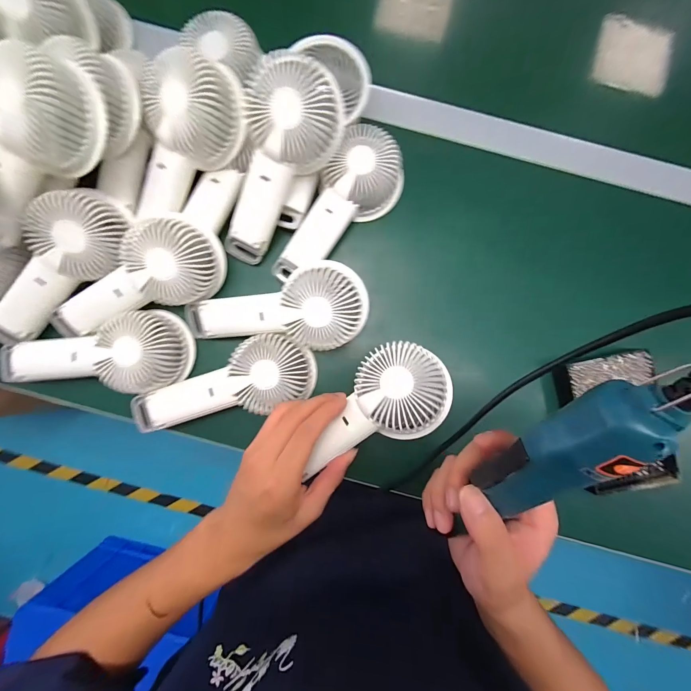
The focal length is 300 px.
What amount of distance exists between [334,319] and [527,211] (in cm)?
48.1

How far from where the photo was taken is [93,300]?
0.297m

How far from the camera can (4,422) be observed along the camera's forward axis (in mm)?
1030

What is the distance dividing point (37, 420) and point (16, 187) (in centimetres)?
123.2

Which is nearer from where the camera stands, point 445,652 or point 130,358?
point 445,652

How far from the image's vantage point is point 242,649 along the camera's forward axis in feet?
0.803

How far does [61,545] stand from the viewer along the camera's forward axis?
114.1 centimetres

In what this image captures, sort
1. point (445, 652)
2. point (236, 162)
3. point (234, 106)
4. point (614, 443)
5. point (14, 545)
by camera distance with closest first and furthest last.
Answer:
1. point (614, 443)
2. point (445, 652)
3. point (234, 106)
4. point (236, 162)
5. point (14, 545)

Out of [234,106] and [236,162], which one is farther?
[236,162]

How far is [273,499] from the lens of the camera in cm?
22.9

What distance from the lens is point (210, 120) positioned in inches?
10.31

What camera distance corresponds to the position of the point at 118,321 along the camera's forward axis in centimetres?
29.6

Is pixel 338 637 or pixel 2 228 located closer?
pixel 338 637

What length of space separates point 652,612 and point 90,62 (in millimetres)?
1958

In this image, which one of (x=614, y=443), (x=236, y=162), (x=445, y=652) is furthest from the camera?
(x=236, y=162)

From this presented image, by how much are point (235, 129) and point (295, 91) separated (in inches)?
2.73

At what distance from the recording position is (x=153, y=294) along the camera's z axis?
293 millimetres

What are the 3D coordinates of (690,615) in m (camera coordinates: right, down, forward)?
(1.169, 0.916, 1.019)

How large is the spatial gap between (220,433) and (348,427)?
154mm

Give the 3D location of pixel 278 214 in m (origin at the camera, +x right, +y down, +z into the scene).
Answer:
(-0.069, -0.135, 0.311)

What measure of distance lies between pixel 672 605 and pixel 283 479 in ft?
5.350

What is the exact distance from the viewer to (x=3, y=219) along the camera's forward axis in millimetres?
265

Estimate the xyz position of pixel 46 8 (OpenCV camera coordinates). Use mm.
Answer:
(-265, -298, 265)
